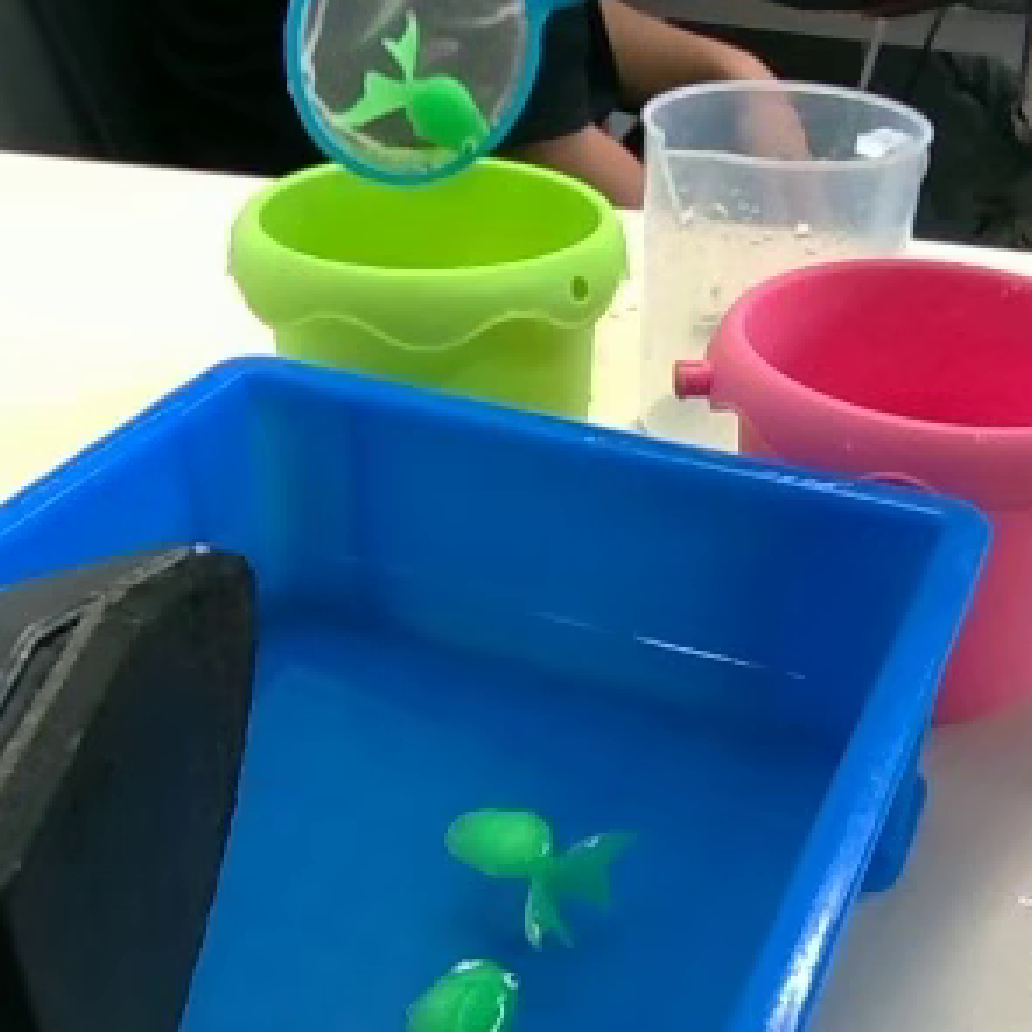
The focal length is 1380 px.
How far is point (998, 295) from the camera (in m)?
0.36
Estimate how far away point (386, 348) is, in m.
0.36
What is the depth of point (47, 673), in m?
0.07
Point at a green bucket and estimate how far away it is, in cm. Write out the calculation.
Location: (463, 285)
Edges: (235, 223), (607, 305)
Size in pixels = √((607 - 235)² + (305 - 223)²) = 381 px
True size ≈ 10.6 cm
Depth = focal length × true size / size in pixels = 1380 × 10.6 / 381 = 38.4 cm
